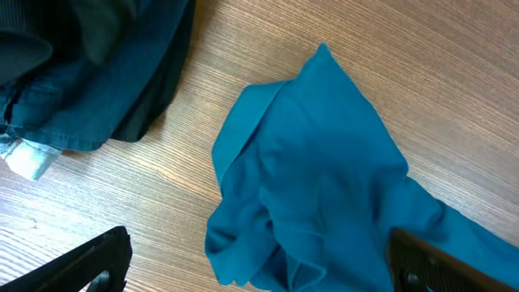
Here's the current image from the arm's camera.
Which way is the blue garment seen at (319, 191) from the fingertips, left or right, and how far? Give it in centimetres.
right: 6.6

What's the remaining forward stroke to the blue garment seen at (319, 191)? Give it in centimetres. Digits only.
16.9

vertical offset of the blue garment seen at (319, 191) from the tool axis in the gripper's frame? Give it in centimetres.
down: 10.0

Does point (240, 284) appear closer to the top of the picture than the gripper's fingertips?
no

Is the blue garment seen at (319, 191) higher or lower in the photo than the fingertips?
higher

